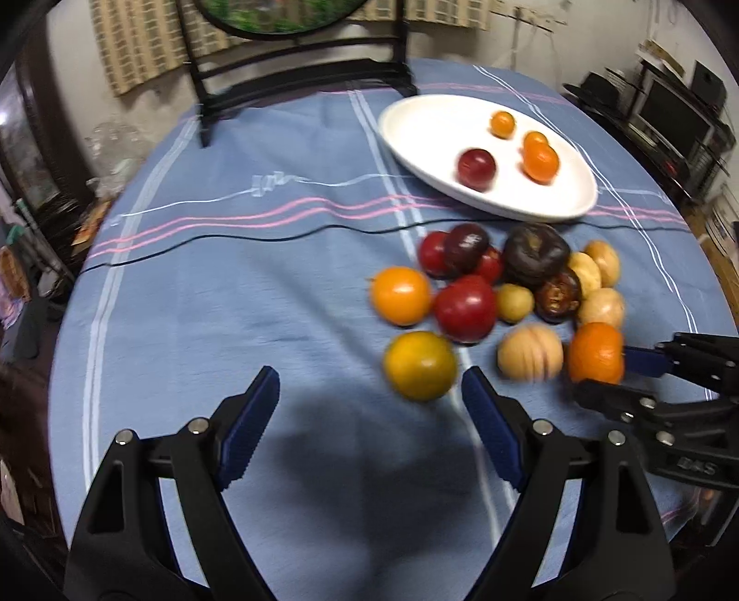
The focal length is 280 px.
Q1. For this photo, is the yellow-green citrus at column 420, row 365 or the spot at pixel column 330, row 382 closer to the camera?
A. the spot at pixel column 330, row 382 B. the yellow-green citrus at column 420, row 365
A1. B. the yellow-green citrus at column 420, row 365

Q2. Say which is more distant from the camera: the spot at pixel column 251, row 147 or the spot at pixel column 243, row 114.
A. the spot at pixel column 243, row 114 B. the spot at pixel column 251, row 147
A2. A. the spot at pixel column 243, row 114

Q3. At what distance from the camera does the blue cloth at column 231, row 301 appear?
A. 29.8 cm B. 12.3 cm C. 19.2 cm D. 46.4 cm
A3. C. 19.2 cm

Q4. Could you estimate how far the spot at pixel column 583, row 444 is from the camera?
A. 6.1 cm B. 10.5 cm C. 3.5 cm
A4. A. 6.1 cm

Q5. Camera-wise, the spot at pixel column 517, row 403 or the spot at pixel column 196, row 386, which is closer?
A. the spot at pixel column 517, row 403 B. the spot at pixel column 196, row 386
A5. A. the spot at pixel column 517, row 403

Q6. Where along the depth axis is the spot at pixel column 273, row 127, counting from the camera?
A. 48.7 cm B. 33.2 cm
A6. B. 33.2 cm

